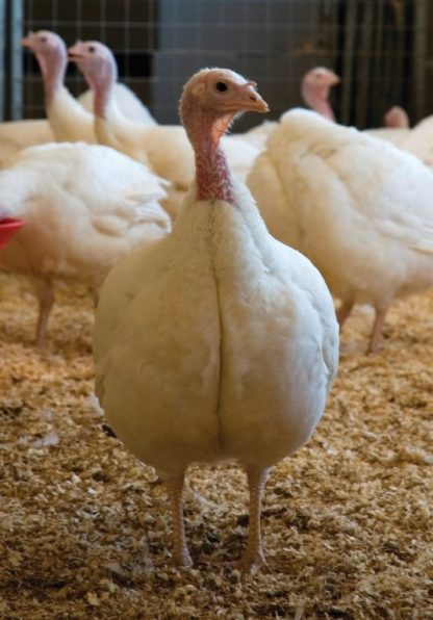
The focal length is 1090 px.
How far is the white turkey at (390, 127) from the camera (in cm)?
759.4
